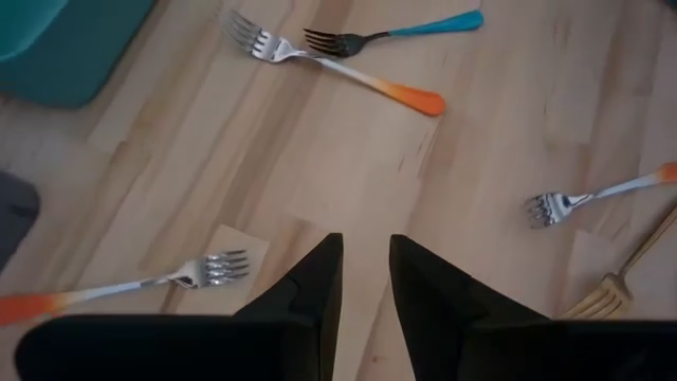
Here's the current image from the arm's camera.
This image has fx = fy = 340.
To line up with the silver fork at (551, 206), should the gripper sidestep left or right?
=> right
For reaching the gold fork at (605, 305), does the silver fork at (551, 206) go up or down in the picture?
=> down
Will a move to the left bring the gripper farther from the gold fork at (605, 305)? Yes or no?
=> yes
